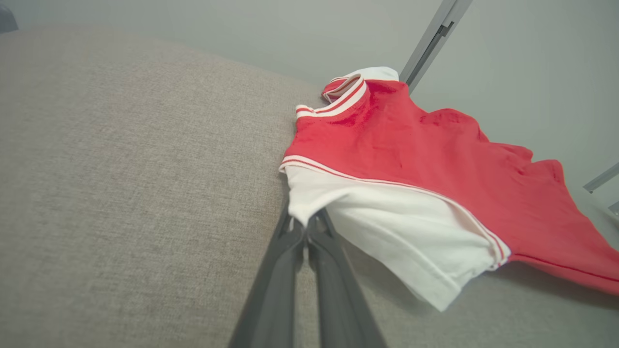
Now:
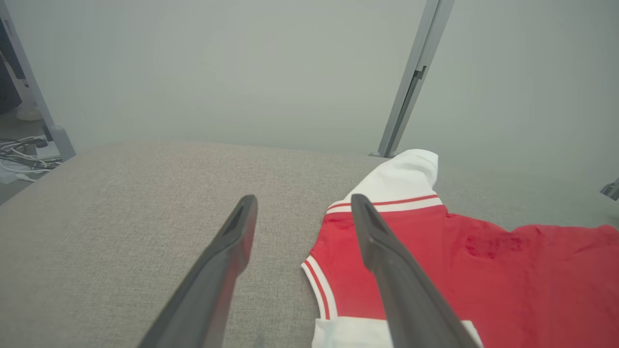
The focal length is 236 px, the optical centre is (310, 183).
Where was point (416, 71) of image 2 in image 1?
[441, 27]
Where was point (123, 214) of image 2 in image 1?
[75, 97]
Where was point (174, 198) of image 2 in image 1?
[150, 93]
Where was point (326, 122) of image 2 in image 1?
[332, 64]
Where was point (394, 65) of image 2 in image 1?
[422, 12]
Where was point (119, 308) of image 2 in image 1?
[55, 212]
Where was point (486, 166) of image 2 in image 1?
hidden
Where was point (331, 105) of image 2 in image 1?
[343, 45]
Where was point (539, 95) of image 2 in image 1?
[551, 84]
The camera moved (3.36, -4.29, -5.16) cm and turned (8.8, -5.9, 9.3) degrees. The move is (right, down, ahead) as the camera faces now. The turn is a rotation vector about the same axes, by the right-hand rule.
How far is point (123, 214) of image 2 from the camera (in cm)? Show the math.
Match in image 1: (75, 97)
Lens distortion: too large to triangulate
Depth by eye ~ 25.0 cm
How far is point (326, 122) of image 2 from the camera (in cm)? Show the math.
Match in image 1: (332, 64)
Lens distortion: small
With the camera's turn undone = (332, 64) rotated by (-8.8, 5.9, -9.3) degrees = (339, 102)
Parallax in y = 102 - 122 = -20 px
Pixels from centre = 102 - 183 = -81 px
Depth = (focal length * move down - pixels from centre * move ahead) / parallax = (236 * (-4.29) - (-81) * (-5.16)) / (-20) = (-1012.44 - 417.96) / (-20) = -1430.4 / (-20) = 71.5 cm
